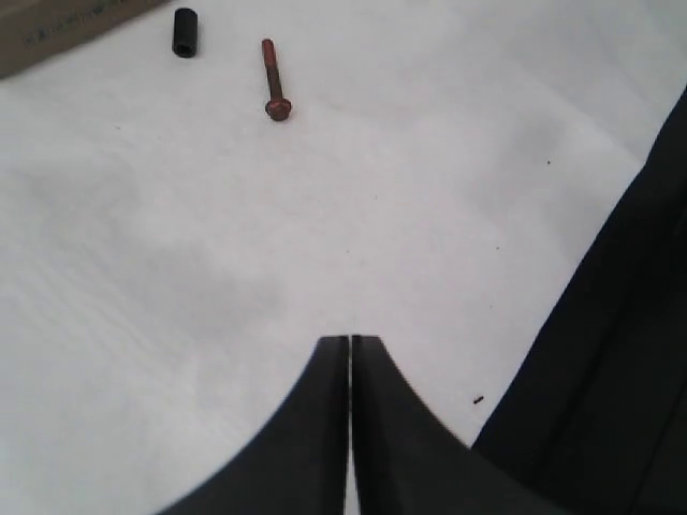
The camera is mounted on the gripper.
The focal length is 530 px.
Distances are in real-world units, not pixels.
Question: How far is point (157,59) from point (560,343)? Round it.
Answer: ~38 cm

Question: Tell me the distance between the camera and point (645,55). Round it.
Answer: ~55 cm

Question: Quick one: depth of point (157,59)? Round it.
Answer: ~42 cm

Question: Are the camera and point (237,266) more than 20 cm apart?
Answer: Yes

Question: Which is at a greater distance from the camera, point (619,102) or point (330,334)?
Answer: Point (619,102)

